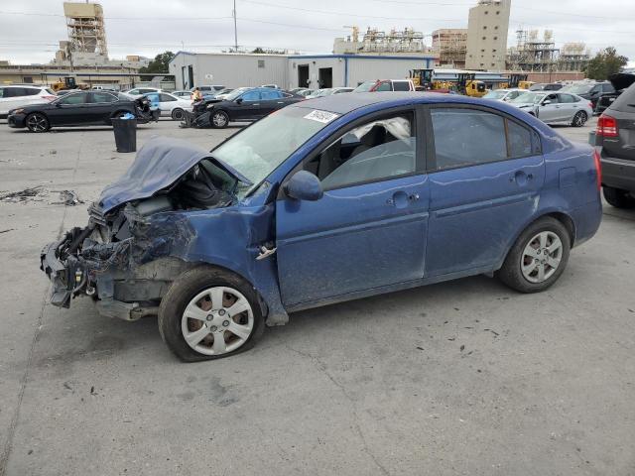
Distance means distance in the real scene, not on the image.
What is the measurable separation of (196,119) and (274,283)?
18734 millimetres

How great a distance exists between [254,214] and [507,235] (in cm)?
203

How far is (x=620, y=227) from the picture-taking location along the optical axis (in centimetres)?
630

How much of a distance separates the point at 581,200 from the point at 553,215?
30 cm

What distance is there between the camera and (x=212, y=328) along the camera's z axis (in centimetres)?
327

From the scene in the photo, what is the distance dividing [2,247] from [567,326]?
5601 mm

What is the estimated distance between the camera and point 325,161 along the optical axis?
3.48 meters

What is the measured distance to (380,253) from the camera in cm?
356

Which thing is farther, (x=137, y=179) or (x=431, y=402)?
(x=137, y=179)

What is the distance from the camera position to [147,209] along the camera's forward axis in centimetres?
328

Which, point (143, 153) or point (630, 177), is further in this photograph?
point (630, 177)

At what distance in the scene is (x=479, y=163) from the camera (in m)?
3.86

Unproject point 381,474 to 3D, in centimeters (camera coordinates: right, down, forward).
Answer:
(30, 110, 239)

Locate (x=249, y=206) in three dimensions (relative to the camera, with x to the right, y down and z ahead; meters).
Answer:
(-0.43, -0.20, 3.26)

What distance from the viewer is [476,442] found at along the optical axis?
8.49ft

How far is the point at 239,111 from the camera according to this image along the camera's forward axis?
21297mm

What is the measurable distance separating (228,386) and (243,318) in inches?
18.1

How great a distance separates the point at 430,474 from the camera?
2.39 meters

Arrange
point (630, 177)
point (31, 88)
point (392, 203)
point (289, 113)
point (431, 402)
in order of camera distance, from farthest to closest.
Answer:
point (31, 88), point (630, 177), point (289, 113), point (392, 203), point (431, 402)

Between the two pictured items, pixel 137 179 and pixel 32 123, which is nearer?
pixel 137 179

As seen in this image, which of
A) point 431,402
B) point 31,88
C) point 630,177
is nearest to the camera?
point 431,402

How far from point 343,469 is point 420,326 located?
156cm

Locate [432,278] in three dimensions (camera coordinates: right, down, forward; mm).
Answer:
(853, 299, 3844)
